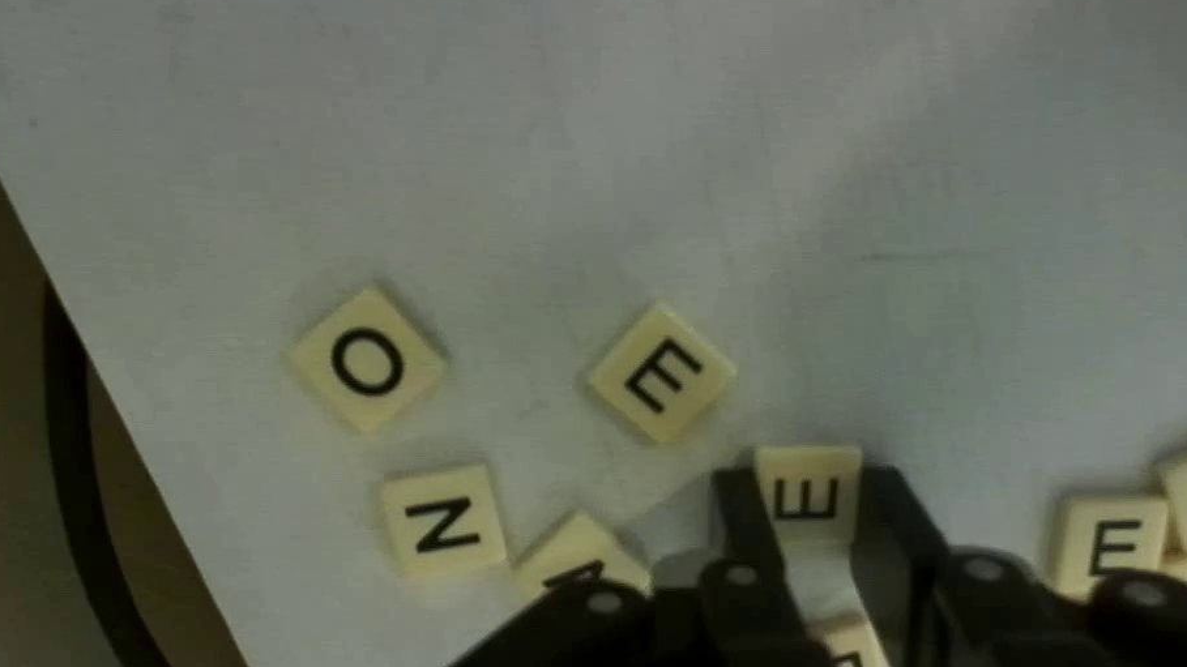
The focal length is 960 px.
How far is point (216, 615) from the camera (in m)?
0.18
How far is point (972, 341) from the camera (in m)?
0.16
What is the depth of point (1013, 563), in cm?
13.0
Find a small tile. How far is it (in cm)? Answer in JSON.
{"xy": [661, 375], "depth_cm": 15.9}
